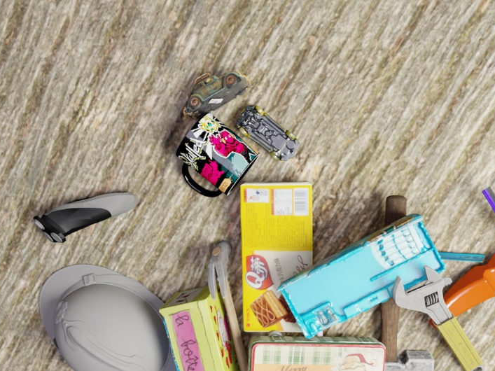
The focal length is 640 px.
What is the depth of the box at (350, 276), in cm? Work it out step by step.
Edge pixels: (292, 313), (431, 239)
Actual size: about 22.0 cm
Size in pixels = sqrt((431 - 292)^2 + (313 - 239)^2) = 157 px
Distance from the camera = focal length * actual size / size in pixels = 640 * 22.0 / 157 = 89.7 cm
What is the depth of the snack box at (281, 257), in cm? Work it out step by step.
Edge pixels: (276, 182), (276, 330)
Actual size: about 22.9 cm
Size in pixels = 330 - 182 = 148 px
Distance from the camera = focal length * actual size / size in pixels = 640 * 22.9 / 148 = 99.0 cm
